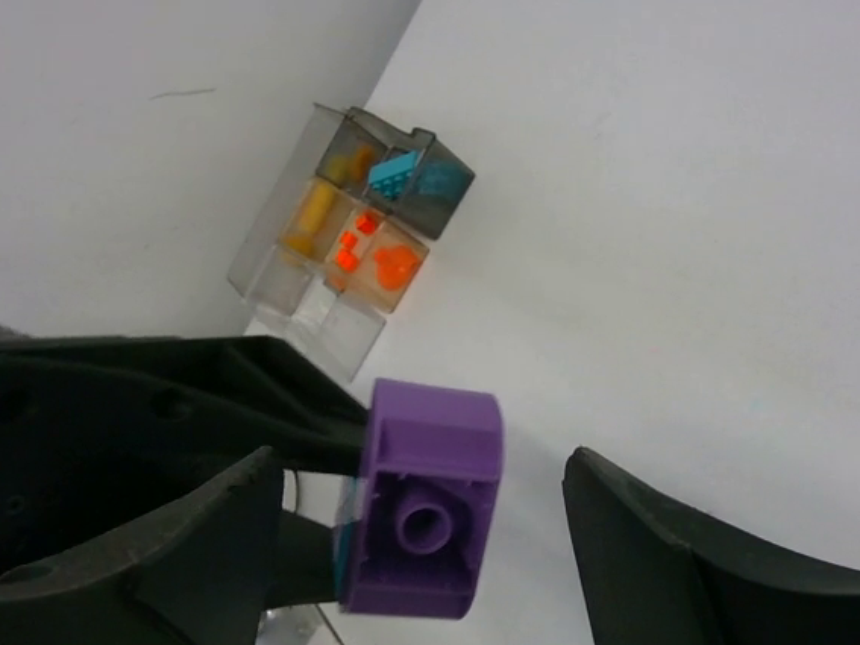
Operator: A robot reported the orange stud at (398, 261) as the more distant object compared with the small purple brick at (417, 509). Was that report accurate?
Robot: Yes.
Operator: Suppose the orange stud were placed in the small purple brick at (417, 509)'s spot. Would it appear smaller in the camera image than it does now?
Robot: No.
